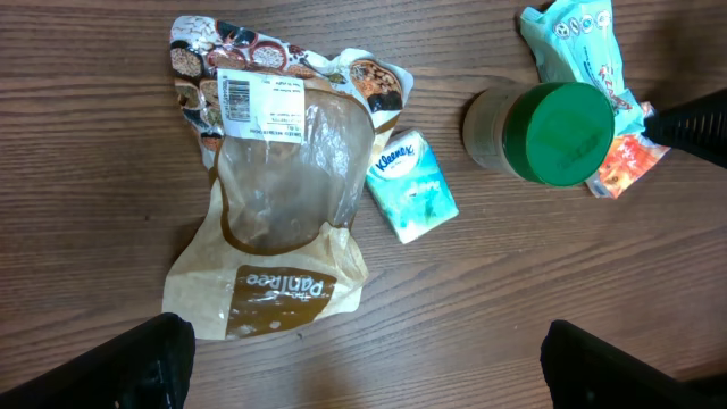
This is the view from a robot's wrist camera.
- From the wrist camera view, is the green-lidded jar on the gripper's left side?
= Nope.
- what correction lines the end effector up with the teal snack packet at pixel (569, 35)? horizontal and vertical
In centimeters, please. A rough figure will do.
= right by 15; up by 7
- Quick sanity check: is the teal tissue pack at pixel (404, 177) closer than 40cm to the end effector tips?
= Yep.
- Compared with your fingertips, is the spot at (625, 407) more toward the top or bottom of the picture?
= Bottom.
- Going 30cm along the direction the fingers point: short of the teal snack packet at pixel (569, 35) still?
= Nope.
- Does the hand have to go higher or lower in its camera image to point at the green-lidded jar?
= up
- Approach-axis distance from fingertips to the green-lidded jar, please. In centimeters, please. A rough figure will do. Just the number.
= 15
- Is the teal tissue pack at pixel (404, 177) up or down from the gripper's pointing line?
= down
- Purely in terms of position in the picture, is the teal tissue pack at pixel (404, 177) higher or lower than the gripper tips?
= Higher.
